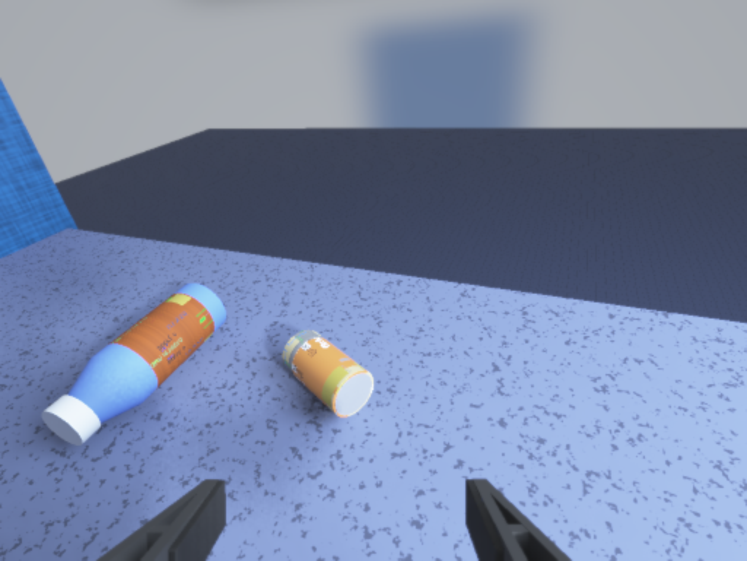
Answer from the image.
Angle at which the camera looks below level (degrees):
32
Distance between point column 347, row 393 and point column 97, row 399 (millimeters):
157
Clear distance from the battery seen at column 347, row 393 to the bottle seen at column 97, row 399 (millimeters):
77
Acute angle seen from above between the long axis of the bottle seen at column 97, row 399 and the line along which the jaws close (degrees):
70
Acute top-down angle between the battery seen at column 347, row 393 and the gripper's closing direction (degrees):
49
